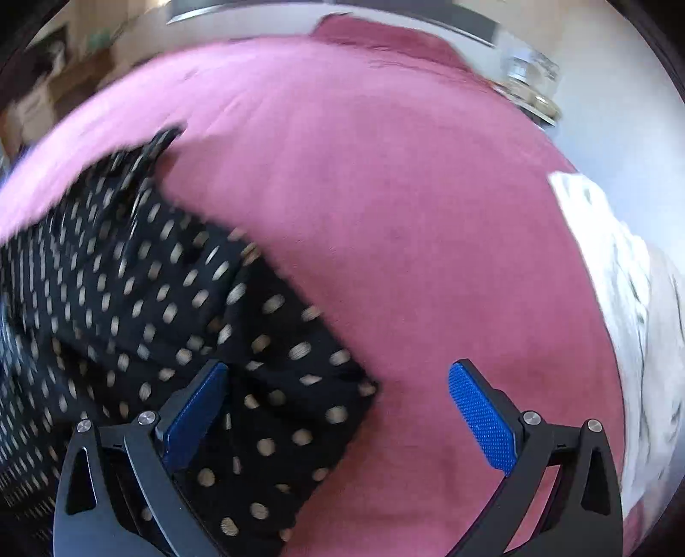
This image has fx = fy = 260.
lens-to-point <433, 504> distance ... 9.2 cm
point <445, 247> or point <257, 379> farther away ... Point <445, 247>
range to point <268, 430> ... 9.8 cm
camera depth of point <358, 477> ... 9.8 cm
point <301, 330> observed depth ... 12.8 cm
point <140, 297> distance from viewpoint ... 12.2 cm
